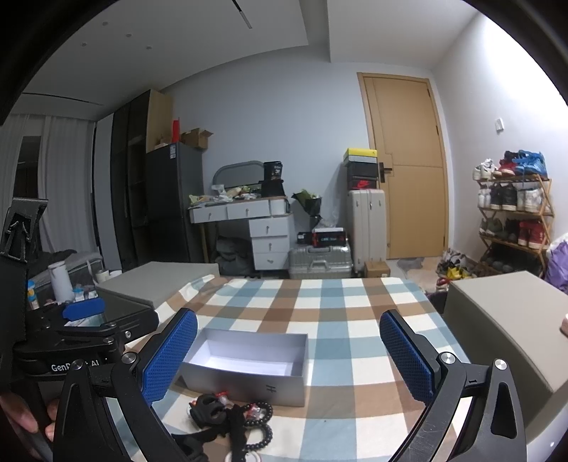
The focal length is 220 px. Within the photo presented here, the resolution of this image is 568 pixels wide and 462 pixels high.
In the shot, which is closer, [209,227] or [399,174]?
[399,174]

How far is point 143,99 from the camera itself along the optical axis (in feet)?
5.793

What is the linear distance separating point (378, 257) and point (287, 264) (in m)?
0.791

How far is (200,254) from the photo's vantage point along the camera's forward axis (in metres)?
2.172

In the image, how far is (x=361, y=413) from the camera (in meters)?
0.210

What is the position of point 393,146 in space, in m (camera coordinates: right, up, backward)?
(1.093, 1.048, -1.945)

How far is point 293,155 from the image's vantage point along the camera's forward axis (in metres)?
2.128

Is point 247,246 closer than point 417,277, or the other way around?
point 417,277

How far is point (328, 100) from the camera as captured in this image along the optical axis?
1937 mm

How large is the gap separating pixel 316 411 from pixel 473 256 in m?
2.235

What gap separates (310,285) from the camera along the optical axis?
2.171 ft

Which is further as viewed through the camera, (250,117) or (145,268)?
(250,117)

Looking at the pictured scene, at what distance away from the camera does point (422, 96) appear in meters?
1.719

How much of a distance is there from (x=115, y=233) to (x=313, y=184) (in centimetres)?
259.8

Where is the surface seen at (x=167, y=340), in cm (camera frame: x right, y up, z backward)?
(-5.4, -4.1, -7.9)

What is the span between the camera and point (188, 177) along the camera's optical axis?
79.31 inches

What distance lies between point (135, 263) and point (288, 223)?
2.044 metres

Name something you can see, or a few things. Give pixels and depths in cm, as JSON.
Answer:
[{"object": "box", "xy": [249, 366], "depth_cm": 32.4}]
